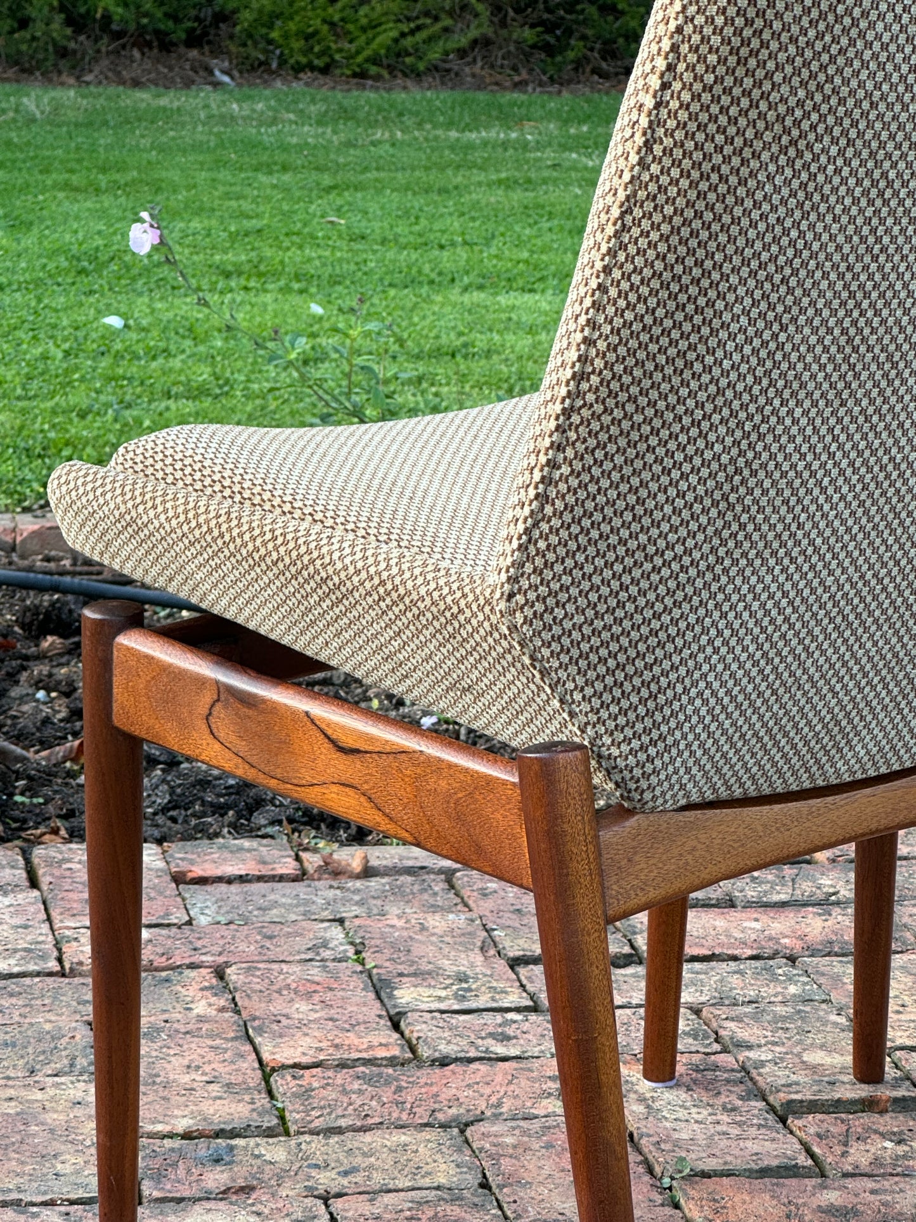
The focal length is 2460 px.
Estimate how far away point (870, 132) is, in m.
1.321
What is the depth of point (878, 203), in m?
1.345
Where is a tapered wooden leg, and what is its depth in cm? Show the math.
Position in the image: (872, 954)
Endpoints: (867, 1079), (877, 837)
Apparent size = sqrt((877 - 867)**2 + (1079 - 837)**2) = 242 px
Real size ~ 19.4 cm
Depth = focal length * real size / apparent size = 2460 * 19.4 / 242 = 197.2 cm
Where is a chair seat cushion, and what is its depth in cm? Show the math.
Position in the image: (337, 546)
Endpoints: (63, 466), (565, 715)
Apparent size = sqrt((565 - 63)**2 + (715 - 466)**2) = 560 px
Real size ~ 35.7 cm
Depth = focal length * real size / apparent size = 2460 * 35.7 / 560 = 156.8 cm
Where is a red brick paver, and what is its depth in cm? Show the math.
Position in the image: (309, 1166)
Endpoints: (141, 1171), (475, 1161)
Apparent size = sqrt((475 - 141)**2 + (1171 - 1161)**2) = 334 px
Real size ~ 25.4 cm
Depth = focal length * real size / apparent size = 2460 * 25.4 / 334 = 187.1 cm
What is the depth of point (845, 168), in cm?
132.5
